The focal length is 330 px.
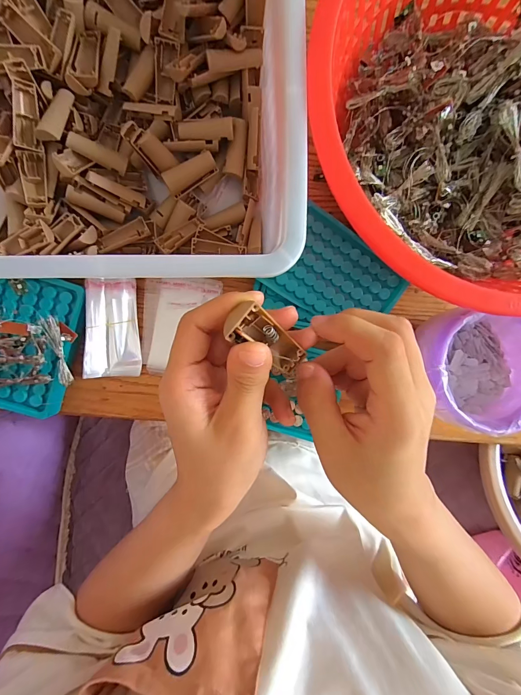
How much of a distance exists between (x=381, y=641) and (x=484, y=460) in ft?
0.836

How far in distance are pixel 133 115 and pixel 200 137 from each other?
72 mm

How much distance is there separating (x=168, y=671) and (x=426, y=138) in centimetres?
43.6

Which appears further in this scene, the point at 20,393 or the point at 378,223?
the point at 20,393

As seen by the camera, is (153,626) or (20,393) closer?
(153,626)

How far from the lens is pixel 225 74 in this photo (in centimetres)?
29.4

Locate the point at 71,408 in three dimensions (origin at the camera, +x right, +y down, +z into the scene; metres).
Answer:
(-0.197, 0.064, 0.341)

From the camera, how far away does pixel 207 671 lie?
17.8 centimetres

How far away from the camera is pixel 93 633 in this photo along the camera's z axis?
23.4 centimetres

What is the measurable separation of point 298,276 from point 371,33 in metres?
0.222

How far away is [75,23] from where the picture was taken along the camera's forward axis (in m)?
0.278

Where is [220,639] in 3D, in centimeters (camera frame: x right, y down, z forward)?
(-2.3, 17.2, 19.3)

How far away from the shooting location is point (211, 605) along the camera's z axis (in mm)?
212

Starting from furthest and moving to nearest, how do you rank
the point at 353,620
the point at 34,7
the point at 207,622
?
the point at 34,7 → the point at 353,620 → the point at 207,622

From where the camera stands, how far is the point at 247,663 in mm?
184

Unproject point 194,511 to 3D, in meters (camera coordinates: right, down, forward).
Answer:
(-0.036, 0.091, 0.181)

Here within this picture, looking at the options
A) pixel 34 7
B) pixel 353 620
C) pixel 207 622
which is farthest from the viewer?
pixel 34 7

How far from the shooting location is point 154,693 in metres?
0.167

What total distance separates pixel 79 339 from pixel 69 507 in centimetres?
27.8

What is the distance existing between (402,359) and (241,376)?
72 mm

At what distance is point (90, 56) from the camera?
0.950 feet

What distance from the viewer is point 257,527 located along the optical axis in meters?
0.286

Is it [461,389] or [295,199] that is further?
[461,389]
